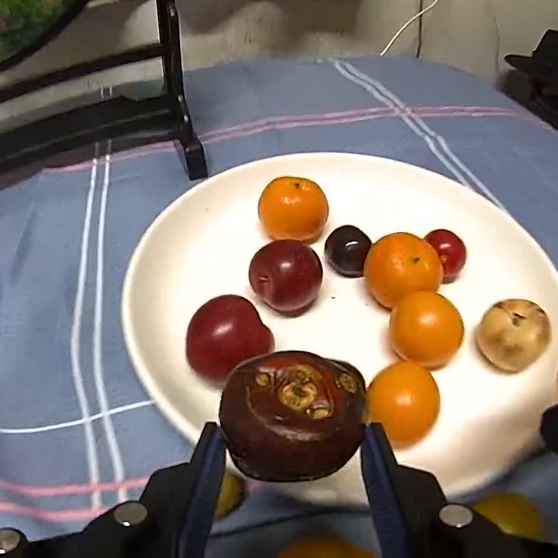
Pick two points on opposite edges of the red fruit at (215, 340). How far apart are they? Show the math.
Physical size: about 3.9 cm
Endpoints: (187, 360), (258, 313)
Size in pixels = sqrt((258 - 187)^2 + (360 - 313)^2) = 85 px
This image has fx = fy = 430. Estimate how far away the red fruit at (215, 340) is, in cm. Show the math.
Depth = focal length * physical size / size in pixels = 430 * 3.9 / 85 = 19.7 cm
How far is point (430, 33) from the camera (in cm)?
93.7
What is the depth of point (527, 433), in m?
0.169
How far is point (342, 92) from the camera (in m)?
0.436
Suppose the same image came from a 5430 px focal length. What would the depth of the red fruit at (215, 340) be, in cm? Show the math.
Depth = focal length * physical size / size in pixels = 5430 * 3.9 / 85 = 249.1 cm
